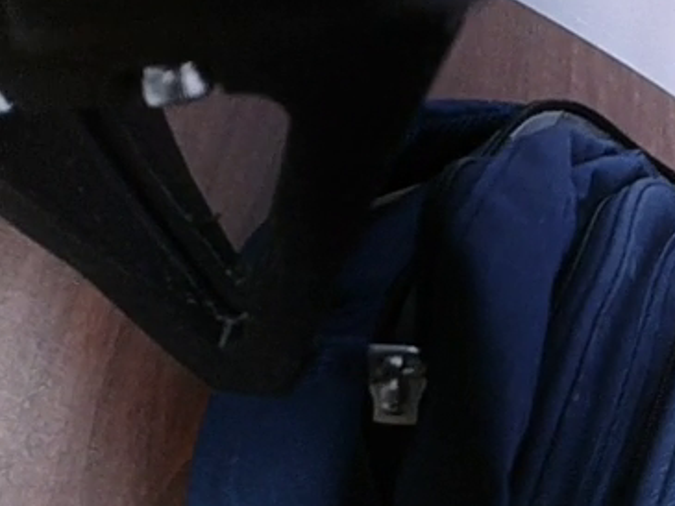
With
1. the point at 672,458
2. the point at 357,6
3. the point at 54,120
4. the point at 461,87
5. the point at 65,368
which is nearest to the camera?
the point at 357,6

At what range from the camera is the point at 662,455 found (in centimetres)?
9.7

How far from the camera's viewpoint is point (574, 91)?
33.7cm

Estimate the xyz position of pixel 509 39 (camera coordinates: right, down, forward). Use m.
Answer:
(0.095, -0.124, 0.337)

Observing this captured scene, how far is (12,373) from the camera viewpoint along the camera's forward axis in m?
0.175

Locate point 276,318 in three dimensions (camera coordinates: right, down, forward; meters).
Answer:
(-0.008, 0.008, 0.080)

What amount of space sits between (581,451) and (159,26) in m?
0.096

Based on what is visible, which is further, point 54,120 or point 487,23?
point 487,23

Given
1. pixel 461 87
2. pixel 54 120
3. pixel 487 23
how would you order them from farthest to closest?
1. pixel 487 23
2. pixel 461 87
3. pixel 54 120

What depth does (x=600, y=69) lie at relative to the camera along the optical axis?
0.361 meters

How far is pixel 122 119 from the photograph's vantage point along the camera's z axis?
0.277 feet

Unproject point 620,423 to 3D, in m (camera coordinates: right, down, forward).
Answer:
(0.052, 0.031, 0.104)

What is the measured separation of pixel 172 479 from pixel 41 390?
4.9cm

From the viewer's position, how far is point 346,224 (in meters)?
0.061

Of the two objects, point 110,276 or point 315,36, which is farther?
point 110,276

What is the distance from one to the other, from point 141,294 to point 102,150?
0.021m

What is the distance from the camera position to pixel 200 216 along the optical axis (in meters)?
0.096

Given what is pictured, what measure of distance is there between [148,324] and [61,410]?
110 mm

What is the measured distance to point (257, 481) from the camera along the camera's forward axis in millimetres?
134

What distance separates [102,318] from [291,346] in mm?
129

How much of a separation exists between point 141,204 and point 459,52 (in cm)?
26.3

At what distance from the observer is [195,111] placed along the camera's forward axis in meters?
0.241

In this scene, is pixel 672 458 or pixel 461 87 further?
pixel 461 87
